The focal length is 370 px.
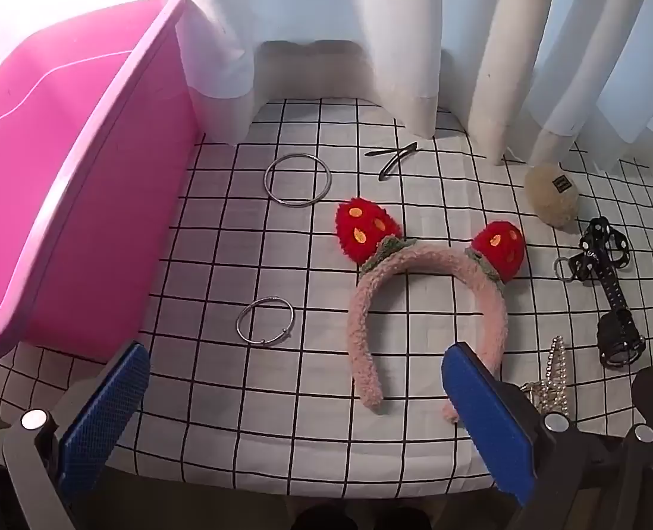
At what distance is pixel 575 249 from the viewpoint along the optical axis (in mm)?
358

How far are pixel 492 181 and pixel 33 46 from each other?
0.585 meters

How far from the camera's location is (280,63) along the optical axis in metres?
0.394

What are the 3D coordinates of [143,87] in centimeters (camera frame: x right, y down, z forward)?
(-14.7, -14.4, 24.2)

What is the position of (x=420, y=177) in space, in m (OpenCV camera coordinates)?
(0.106, -0.096, 0.391)

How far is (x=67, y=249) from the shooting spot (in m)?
0.185

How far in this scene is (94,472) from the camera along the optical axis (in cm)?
6.5

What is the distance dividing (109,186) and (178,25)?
0.623ft

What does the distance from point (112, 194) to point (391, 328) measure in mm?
260

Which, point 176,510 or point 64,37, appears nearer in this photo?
point 64,37

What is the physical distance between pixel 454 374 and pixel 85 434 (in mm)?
105

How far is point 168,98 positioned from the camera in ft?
1.003

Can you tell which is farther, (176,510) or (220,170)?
(176,510)

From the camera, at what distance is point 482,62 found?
0.306m

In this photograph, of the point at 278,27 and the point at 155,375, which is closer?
the point at 155,375

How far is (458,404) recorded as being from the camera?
102mm

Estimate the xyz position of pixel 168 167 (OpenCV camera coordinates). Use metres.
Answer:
(-0.160, -0.099, 0.335)

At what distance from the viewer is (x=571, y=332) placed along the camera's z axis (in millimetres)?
320

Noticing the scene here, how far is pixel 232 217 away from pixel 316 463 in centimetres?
25.4

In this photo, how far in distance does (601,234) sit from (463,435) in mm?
281

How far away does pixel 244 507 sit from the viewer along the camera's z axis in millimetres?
858
